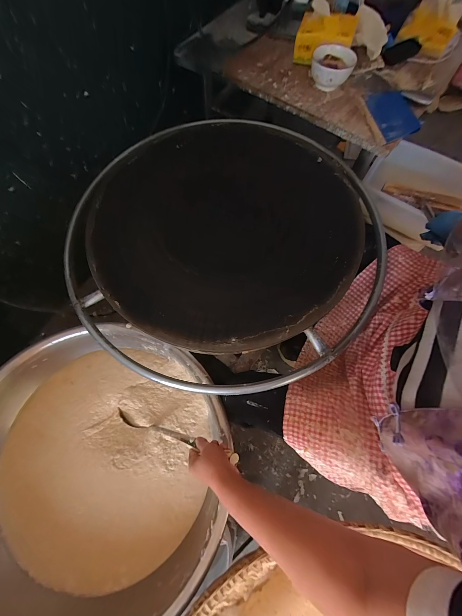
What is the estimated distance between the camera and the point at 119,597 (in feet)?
1.614

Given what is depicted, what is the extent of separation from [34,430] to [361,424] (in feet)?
2.454

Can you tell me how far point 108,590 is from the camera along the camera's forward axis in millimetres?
501

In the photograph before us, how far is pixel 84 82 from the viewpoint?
73.0 centimetres

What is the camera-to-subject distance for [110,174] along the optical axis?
57.2cm

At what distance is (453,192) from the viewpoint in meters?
0.823

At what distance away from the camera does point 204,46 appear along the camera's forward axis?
0.826 metres

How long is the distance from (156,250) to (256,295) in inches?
8.80

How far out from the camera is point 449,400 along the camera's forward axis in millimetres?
222

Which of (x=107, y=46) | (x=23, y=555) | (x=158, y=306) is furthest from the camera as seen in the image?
(x=107, y=46)

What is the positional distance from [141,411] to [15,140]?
80.4 cm

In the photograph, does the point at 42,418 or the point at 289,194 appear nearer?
the point at 289,194

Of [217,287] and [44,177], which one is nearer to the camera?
[217,287]

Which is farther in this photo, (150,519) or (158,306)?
(150,519)

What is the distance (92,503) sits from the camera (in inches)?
21.78

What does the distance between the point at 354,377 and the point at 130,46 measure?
123.2 centimetres

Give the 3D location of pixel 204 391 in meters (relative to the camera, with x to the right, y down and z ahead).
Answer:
(-0.048, 0.152, 0.434)

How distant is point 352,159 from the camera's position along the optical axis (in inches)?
50.76

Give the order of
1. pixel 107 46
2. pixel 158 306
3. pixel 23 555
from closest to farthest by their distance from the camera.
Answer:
pixel 158 306 → pixel 23 555 → pixel 107 46

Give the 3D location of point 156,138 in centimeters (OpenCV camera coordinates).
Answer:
(-20.1, -45.7, 63.8)

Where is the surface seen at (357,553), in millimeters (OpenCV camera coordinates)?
(144, 279, 269)

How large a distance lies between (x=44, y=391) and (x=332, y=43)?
119.8 centimetres

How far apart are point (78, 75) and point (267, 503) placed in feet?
3.803
